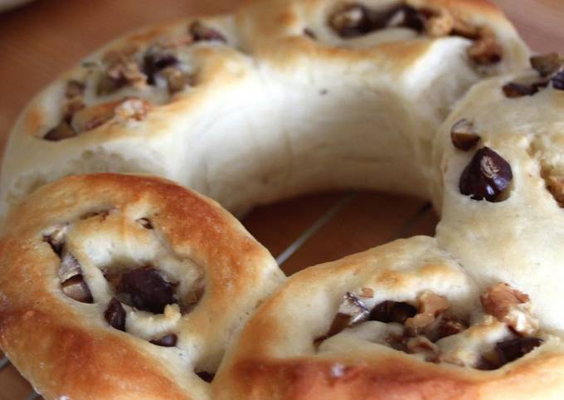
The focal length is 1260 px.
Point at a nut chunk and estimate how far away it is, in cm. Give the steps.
Location: (510, 308)
Edges: (488, 289), (536, 330)
Size in pixels = sqrt((536 - 488)**2 + (330 - 289)**2) = 63 px
Physical size ~ 1.5 cm
Depth = focal length * physical size / size in pixels = 1260 * 1.5 / 63 = 30.0 cm
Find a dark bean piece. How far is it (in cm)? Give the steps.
Location: (147, 290)
Edges: (122, 276), (176, 302)
Size in pixels = sqrt((176 - 122)**2 + (302 - 276)**2) = 60 px
Physical size ~ 1.4 cm
Depth = focal length * physical size / size in pixels = 1260 * 1.4 / 60 = 29.4 cm
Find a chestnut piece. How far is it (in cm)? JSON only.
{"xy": [115, 314], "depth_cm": 30.1}
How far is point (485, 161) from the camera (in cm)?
31.5
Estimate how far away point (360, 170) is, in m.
0.388
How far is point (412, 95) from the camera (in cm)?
35.8
